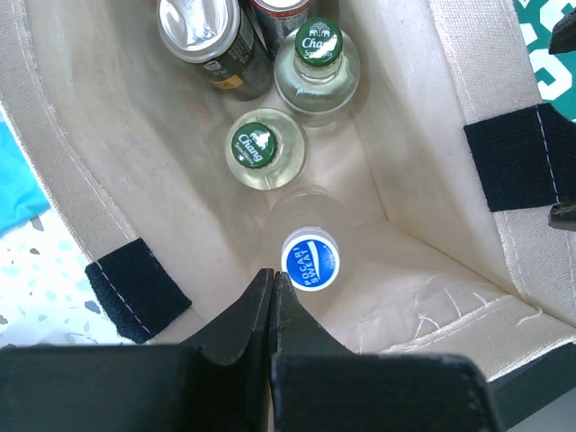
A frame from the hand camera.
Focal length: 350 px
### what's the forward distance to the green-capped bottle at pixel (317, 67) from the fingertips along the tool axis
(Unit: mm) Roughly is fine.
Approximately 121 mm.

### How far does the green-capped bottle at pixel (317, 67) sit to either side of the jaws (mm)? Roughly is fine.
Right by 23 mm.

